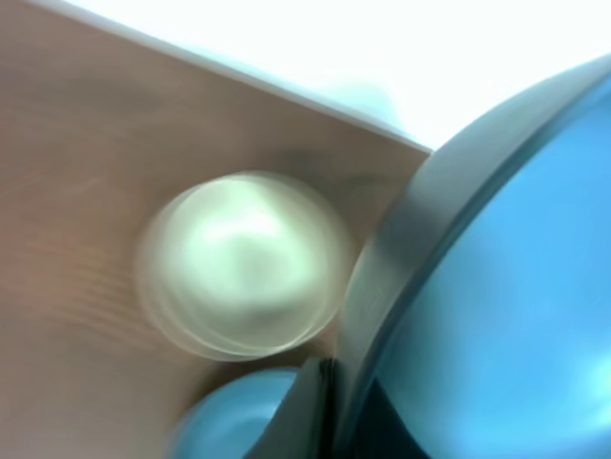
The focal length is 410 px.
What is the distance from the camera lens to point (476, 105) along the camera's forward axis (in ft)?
1.584

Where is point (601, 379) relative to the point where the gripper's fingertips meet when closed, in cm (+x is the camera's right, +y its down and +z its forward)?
(10.7, 2.3, 5.3)

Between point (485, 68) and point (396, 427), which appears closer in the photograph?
point (396, 427)

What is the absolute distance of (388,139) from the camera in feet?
1.869

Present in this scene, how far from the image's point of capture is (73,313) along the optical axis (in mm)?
380

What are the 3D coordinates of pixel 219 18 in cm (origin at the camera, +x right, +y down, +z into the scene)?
(-9.4, -23.1, 45.7)

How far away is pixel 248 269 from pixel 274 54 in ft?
0.829

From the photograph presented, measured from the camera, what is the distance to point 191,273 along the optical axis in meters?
0.421

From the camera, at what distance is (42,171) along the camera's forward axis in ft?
1.393

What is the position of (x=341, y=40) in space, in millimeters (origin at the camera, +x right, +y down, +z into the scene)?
(40, -205, 446)

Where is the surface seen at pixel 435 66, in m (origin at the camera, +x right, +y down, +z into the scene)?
(0.145, -0.180, 0.449)

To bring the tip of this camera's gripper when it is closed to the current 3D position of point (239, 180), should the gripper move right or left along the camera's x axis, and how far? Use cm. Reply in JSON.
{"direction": "left", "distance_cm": 6.8}

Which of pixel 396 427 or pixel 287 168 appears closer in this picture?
pixel 396 427

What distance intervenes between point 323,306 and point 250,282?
0.082 metres

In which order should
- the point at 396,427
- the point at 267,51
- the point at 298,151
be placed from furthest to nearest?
the point at 298,151
the point at 267,51
the point at 396,427

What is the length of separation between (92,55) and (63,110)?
0.084 meters

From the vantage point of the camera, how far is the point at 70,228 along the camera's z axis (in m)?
0.410

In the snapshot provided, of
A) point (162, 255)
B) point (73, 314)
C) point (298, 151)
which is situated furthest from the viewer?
point (298, 151)

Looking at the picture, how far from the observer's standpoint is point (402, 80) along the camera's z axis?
1.565 feet

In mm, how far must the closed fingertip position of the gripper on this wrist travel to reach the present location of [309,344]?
342

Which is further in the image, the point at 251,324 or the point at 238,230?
the point at 238,230

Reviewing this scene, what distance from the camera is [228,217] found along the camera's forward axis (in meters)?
0.443

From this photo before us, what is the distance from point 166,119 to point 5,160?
0.161 m

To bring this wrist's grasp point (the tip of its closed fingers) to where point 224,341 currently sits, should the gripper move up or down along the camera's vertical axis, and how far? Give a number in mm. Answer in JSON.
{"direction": "down", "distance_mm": 74}

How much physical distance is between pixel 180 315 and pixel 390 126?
13.95 inches

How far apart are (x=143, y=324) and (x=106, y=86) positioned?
0.914 feet

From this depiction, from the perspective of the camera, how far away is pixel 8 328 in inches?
14.29
